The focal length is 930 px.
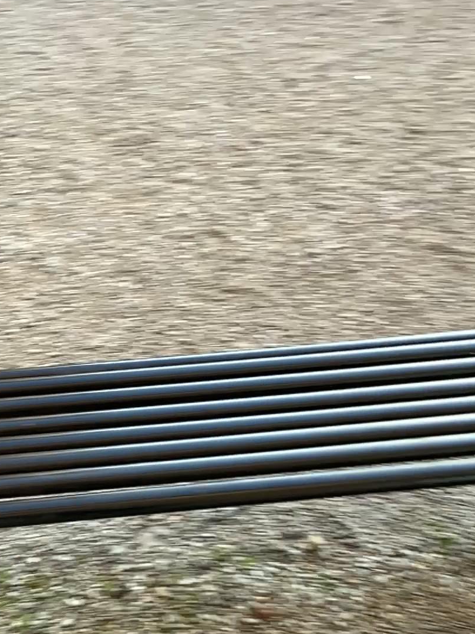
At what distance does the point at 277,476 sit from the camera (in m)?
1.68

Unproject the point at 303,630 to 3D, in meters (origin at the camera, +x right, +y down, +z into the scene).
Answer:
(0.14, 0.67, 1.96)

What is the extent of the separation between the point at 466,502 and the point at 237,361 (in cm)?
74

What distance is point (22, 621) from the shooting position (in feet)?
6.51

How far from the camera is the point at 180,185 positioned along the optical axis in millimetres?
4263

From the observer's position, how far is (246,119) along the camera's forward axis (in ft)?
16.6

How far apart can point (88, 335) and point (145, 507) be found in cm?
155

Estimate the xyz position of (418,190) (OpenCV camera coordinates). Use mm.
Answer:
(787, -550, 4186)

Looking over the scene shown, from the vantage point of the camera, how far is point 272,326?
3.14 metres

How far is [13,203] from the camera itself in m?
4.13

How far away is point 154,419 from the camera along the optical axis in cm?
185

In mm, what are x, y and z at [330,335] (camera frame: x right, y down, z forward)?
(306, 62, 3110)

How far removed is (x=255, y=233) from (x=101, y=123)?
1.63m

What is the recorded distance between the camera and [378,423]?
5.98ft

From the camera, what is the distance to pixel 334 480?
5.52 feet
